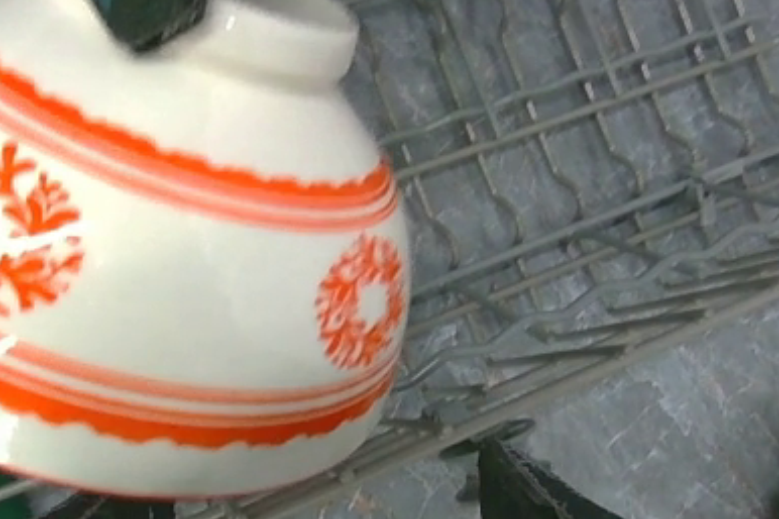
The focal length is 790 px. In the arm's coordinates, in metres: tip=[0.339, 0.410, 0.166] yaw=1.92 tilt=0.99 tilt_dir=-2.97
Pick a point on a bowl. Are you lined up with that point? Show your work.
Bowl: at (105, 267)
Spot straight below the gripper: (327, 461)
Gap right in the picture ≈ -0.041 m
Gap up in the picture ≈ 0.025 m
Picture right, in the arm's axes = (cos(yaw), sin(yaw)) = (cos(1.92), sin(1.92)) = (-0.342, 0.940)
Picture up, in the arm's axes = (-sin(yaw), cos(yaw)) = (-0.940, -0.342)
Move = gap right × picture right + gap up × picture up = -0.041 × (-0.342, 0.940) + 0.025 × (-0.940, -0.342) = (-0.009, -0.047) m
New position = tip + move = (0.339, 0.410) + (-0.009, -0.047) = (0.330, 0.363) m
Length of the move = √((-0.009)² + (-0.047)²) = 0.048 m
Lined up (within 0.02 m)? 0.048 ≥ 0.02, so no
